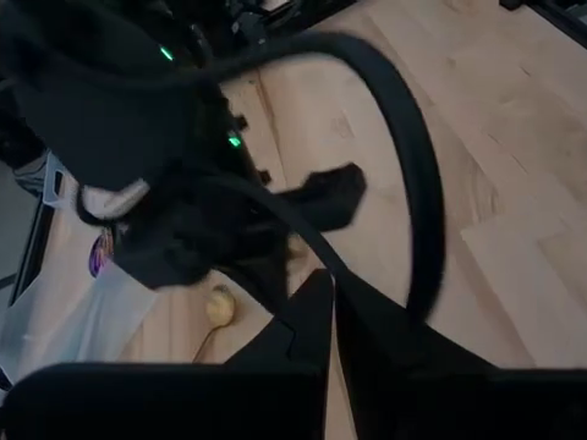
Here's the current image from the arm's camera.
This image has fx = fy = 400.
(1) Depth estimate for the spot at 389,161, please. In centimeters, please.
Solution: The depth is 42 centimeters.
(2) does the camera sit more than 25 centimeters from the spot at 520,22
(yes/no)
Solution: Yes
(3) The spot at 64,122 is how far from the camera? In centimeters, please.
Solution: I'd estimate 16 centimeters.
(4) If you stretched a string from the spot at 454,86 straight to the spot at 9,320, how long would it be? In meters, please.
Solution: roughly 0.61 meters
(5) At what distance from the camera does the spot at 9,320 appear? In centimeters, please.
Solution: Approximately 50 centimeters.
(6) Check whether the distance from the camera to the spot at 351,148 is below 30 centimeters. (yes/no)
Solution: No
